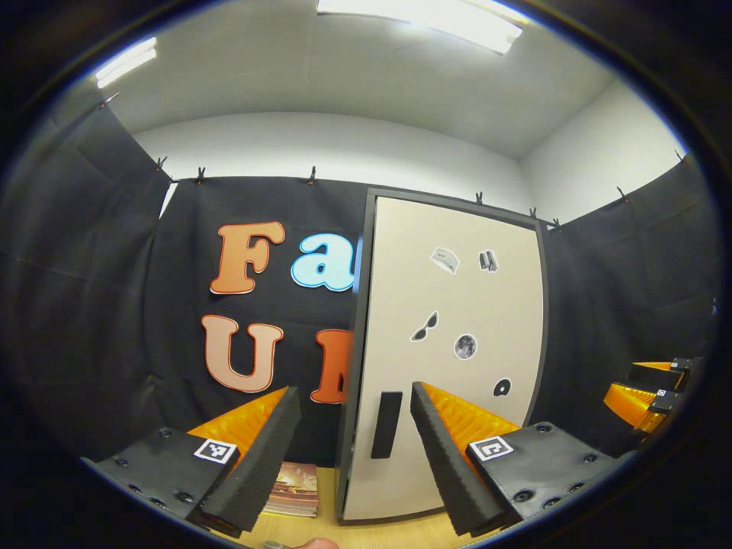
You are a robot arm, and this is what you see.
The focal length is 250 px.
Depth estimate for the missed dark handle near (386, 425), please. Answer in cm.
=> ~31.8 cm
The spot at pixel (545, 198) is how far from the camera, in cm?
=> ~165.1 cm
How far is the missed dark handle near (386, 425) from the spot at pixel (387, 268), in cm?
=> ~29.1 cm
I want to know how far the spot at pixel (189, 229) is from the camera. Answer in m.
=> ~0.803 m
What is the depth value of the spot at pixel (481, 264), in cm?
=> ~41.4 cm
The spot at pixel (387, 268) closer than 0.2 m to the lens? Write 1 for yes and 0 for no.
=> 0
